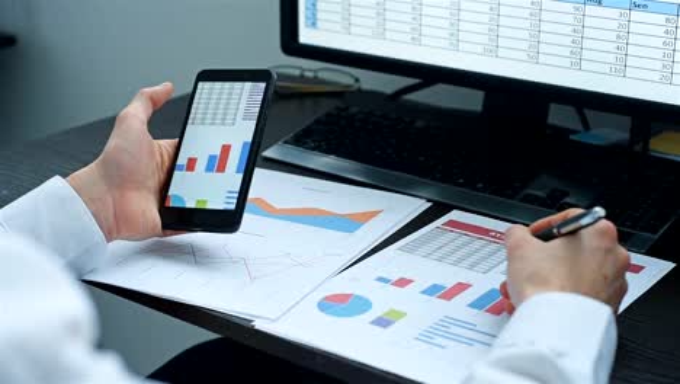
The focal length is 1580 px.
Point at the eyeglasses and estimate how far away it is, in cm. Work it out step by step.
Location: (314, 80)
Edges: (278, 77), (361, 82)
Apparent size = √((361 - 278)² + (82 - 77)²) = 83 px
True size ≈ 9.9 cm
Depth = focal length · true size / apparent size = 1580 · 9.9 / 83 = 188.5 cm
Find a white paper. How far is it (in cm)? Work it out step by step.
Location: (265, 248)
Edges: (90, 280), (427, 204)
Apparent size = √((427 - 90)² + (280 - 204)²) = 345 px
True size ≈ 30.0 cm
Depth = focal length · true size / apparent size = 1580 · 30.0 / 345 = 137.4 cm
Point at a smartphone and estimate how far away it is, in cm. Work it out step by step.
Location: (217, 152)
Edges: (192, 230), (243, 70)
Apparent size = √((243 - 192)² + (230 - 70)²) = 168 px
True size ≈ 15.1 cm
Depth = focal length · true size / apparent size = 1580 · 15.1 / 168 = 142.0 cm
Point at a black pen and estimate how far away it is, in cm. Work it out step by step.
Location: (573, 224)
Edges: (538, 237), (605, 211)
Apparent size = √((605 - 538)² + (237 - 211)²) = 72 px
True size ≈ 5.6 cm
Depth = focal length · true size / apparent size = 1580 · 5.6 / 72 = 122.9 cm
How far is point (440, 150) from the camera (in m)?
1.567
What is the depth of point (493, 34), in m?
1.539
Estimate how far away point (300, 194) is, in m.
1.502
